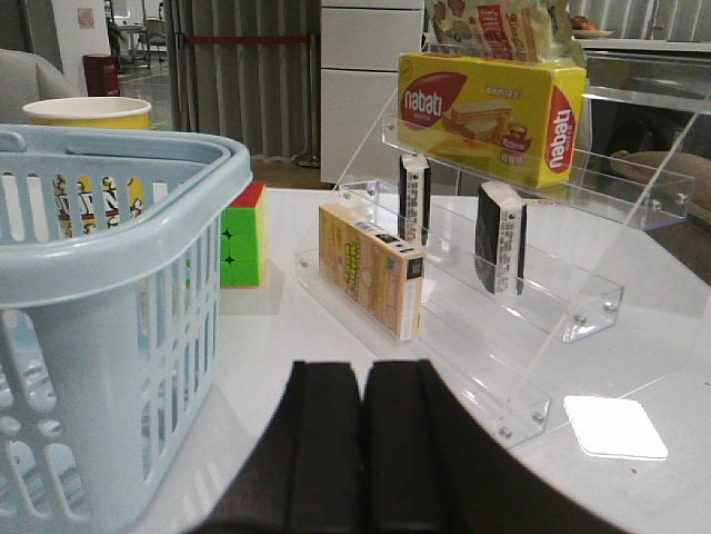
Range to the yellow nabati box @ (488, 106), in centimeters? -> The camera is 45.9 cm from the yellow nabati box @ (488, 106).
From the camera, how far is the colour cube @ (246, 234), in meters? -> 0.554 m, roughly.
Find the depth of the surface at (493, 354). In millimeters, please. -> 477 mm or so.
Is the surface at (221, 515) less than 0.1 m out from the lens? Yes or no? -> yes
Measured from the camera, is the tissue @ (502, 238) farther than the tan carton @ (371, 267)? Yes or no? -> no
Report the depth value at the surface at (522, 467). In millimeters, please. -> Somewhere near 79 mm.
